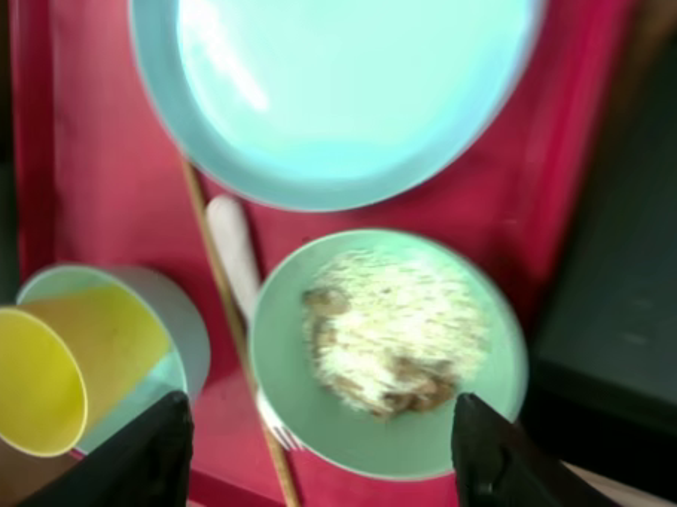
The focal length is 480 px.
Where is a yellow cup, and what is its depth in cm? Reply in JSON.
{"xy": [63, 385], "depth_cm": 26.0}
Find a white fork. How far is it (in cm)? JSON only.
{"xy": [228, 226], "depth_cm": 26.1}
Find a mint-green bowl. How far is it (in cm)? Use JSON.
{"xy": [396, 449], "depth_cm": 23.9}
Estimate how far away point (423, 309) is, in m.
0.237
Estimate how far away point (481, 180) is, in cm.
22.4
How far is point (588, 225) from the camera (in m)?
0.214
